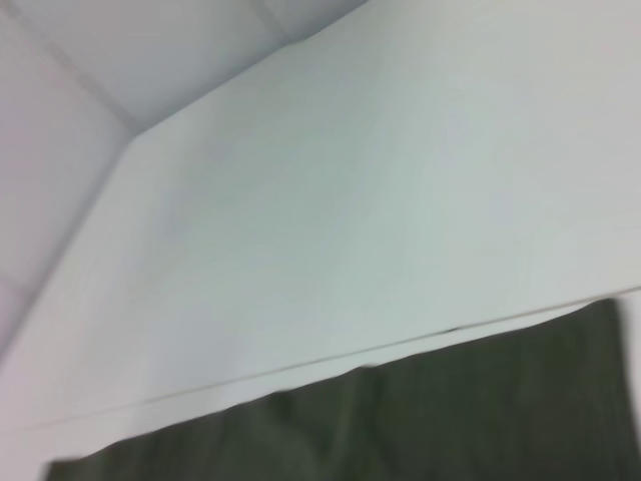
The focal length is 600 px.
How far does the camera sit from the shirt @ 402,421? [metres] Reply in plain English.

Looks like 0.371 m.

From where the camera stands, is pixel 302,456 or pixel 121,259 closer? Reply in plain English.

Pixel 302,456 sits closer.

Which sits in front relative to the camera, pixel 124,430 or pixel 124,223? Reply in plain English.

Should be pixel 124,430.

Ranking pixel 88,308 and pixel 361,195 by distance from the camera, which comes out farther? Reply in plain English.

Pixel 88,308 is the farther one.

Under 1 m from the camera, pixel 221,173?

Yes.

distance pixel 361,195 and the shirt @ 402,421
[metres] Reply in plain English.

~0.240 m

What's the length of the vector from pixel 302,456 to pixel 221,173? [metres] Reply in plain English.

roughly 0.458 m

